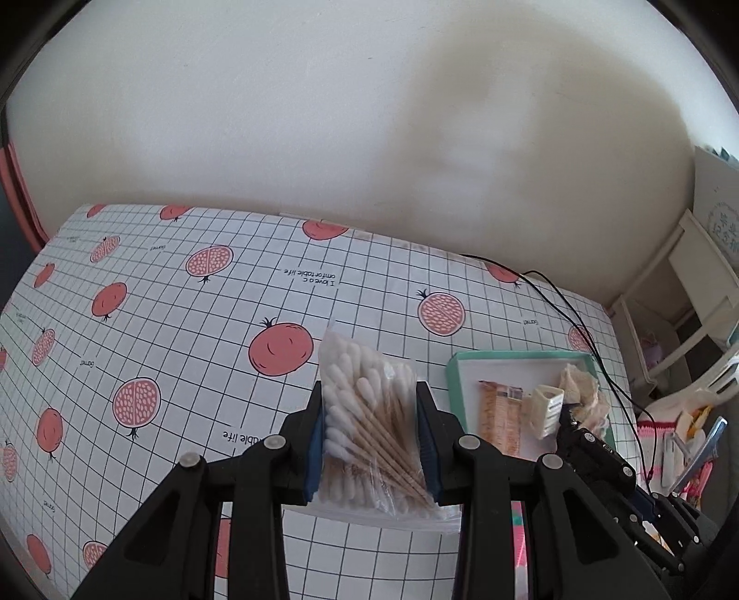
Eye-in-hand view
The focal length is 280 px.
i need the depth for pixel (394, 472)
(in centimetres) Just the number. 9.7
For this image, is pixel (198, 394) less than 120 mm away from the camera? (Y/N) N
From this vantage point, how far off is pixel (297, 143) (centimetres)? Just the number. 38.2
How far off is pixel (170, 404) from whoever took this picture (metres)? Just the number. 0.234
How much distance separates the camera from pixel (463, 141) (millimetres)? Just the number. 342
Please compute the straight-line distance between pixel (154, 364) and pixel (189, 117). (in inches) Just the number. 16.9
